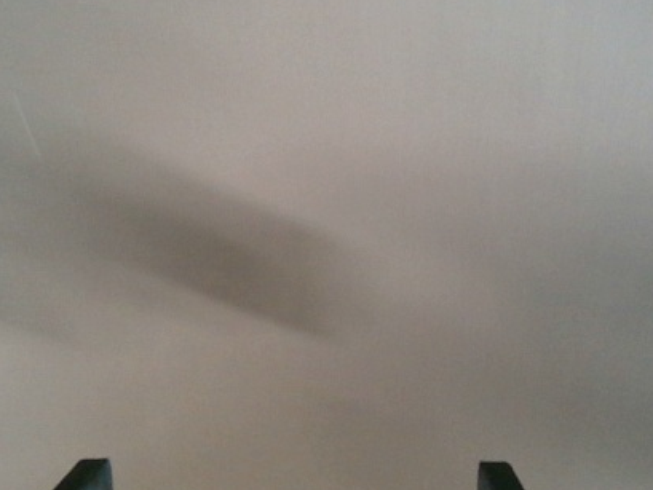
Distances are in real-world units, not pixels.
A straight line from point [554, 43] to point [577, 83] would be fifteen millimetres long.
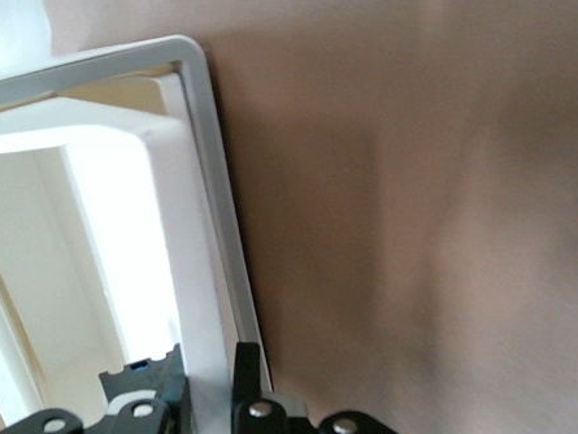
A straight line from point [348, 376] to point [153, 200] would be one hundred seventy-six millimetres long.
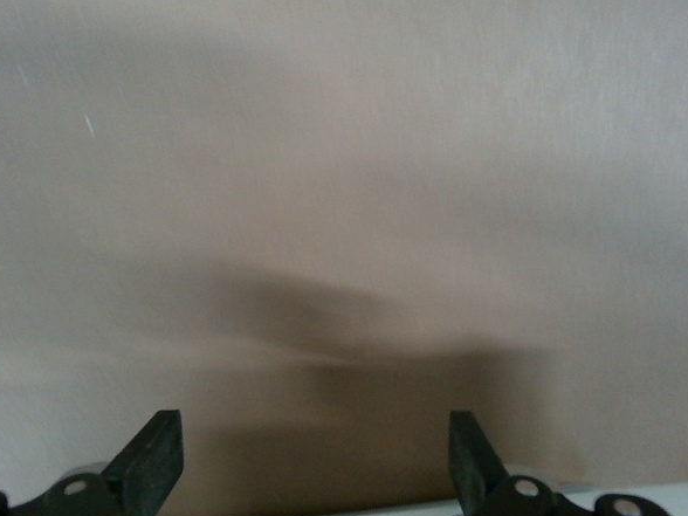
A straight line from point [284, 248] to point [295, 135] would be forty-five millimetres long.
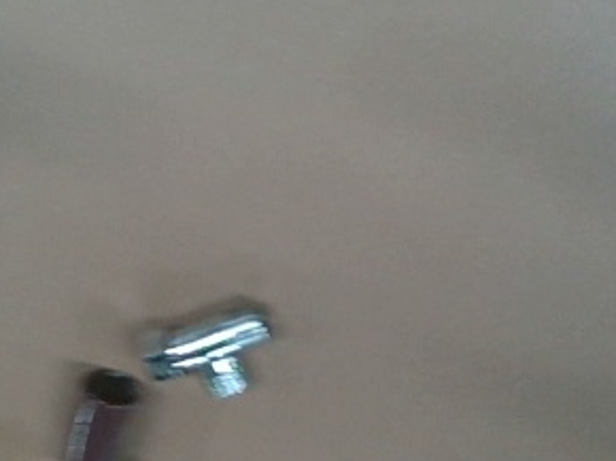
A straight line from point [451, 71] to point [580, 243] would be ninety-six millimetres long.
